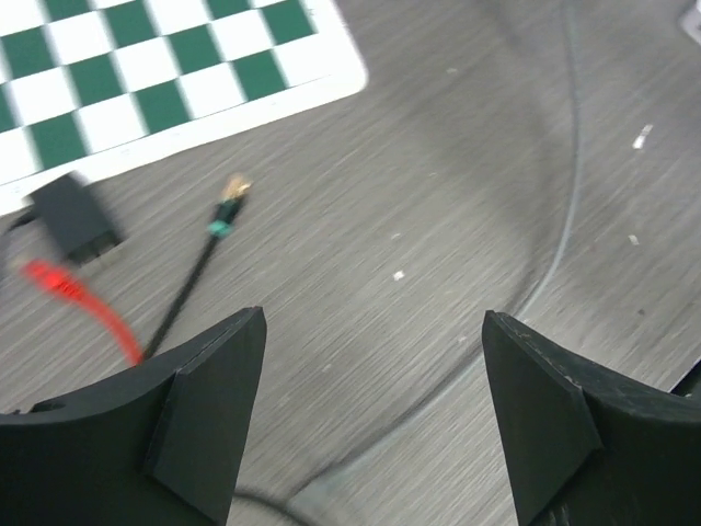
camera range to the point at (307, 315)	0.325 m
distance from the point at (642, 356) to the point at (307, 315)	0.244 m
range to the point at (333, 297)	0.329 m
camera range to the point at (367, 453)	0.307 m
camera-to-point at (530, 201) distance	0.353 m
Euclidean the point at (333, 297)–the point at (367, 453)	0.105 m
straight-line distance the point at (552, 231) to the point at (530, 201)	0.028 m
